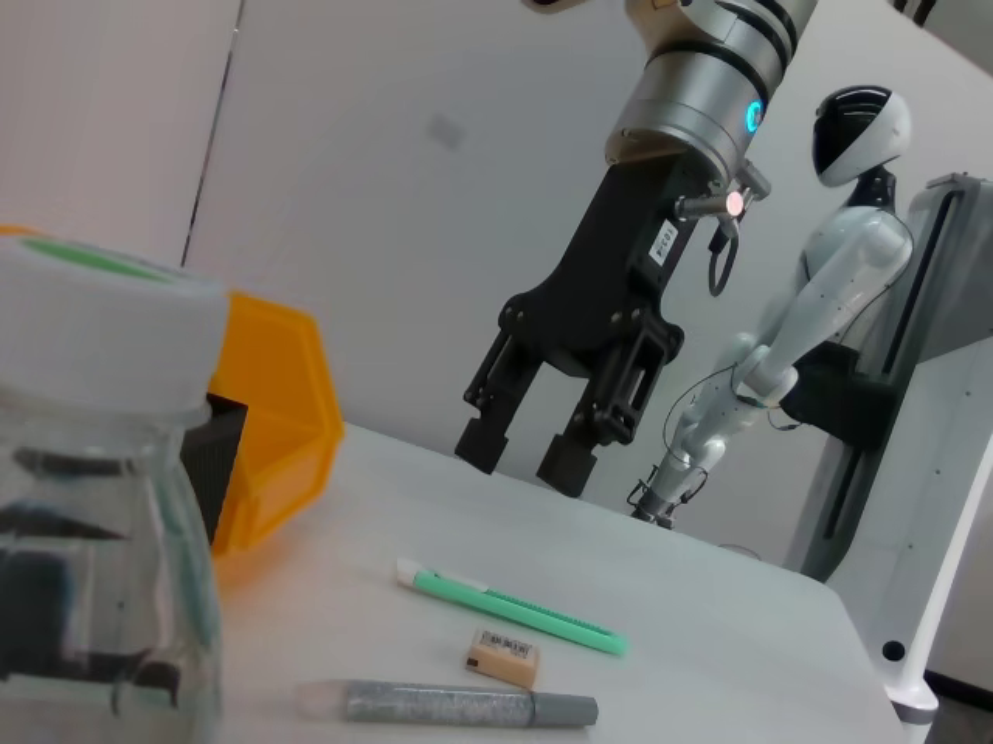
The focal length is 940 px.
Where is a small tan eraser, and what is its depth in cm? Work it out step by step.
Position in the image: (508, 659)
Edges: (471, 647), (538, 669)
Span in pixels = √((538 - 471)² + (669 - 647)²) = 71 px
Real span ≈ 3.1 cm
Depth = focal length · real span / span in pixels = 940 · 3.1 / 71 = 41.0 cm
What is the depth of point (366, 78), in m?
0.798
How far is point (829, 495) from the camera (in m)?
1.951
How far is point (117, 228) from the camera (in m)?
0.730
